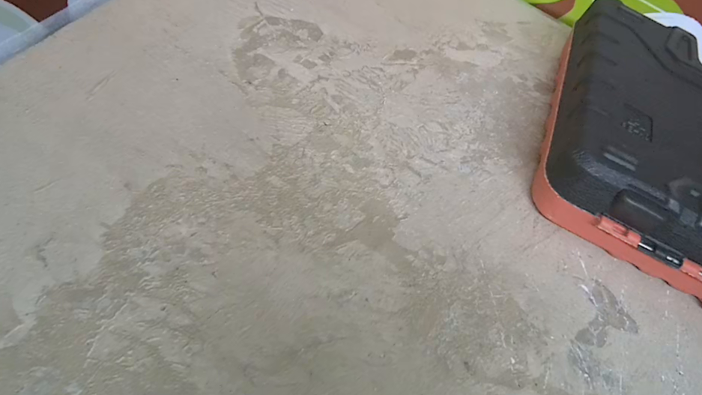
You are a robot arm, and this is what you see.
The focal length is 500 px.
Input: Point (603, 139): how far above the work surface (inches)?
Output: 2.3 in.
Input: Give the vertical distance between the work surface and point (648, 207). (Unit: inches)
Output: 2.0 in.
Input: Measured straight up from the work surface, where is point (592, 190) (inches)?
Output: 1.7 in.
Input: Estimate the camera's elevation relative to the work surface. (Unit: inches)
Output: 9.1 in.
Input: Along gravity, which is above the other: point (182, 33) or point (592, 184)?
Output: Point (592, 184).
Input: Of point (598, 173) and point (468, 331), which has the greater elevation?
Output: Point (598, 173).
